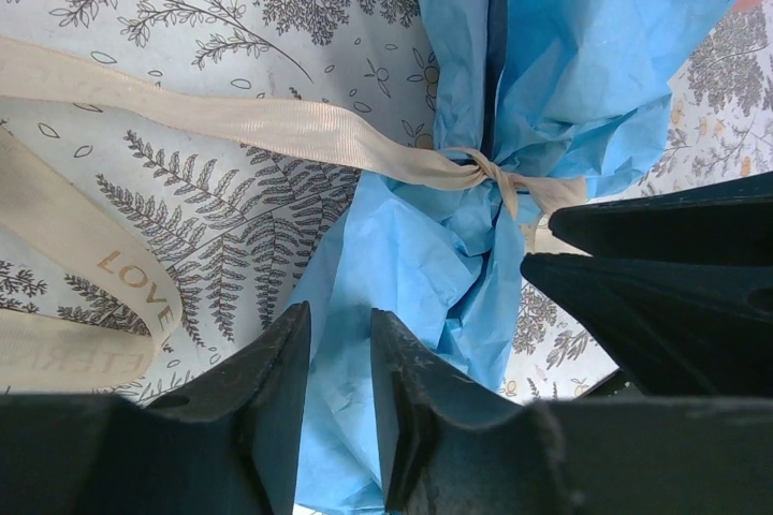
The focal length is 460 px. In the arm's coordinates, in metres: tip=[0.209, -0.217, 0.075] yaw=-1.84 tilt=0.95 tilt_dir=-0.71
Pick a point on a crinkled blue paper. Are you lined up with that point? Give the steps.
Crinkled blue paper: pixel (419, 258)
Spot straight below the gripper: (340, 320)
Offset right in the picture ≈ 0.035 m
Offset up in the picture ≈ 0.020 m
Picture right, in the arm's axes = (cos(yaw), sin(yaw)) = (cos(-1.84), sin(-1.84)) = (-0.266, -0.964)
Picture up, in the arm's axes = (-sin(yaw), cos(yaw)) = (0.964, -0.266)
Move = offset right × picture right + offset up × picture up = 0.035 × (-0.266, -0.964) + 0.020 × (0.964, -0.266) = (0.010, -0.039) m
Target = tip + move = (0.209, -0.217) + (0.010, -0.039) = (0.219, -0.256) m
Distance to move = √(0.010² + (-0.039)²) = 0.040 m
Lined up (within 0.02 m)? 0.040 ≥ 0.02, so no
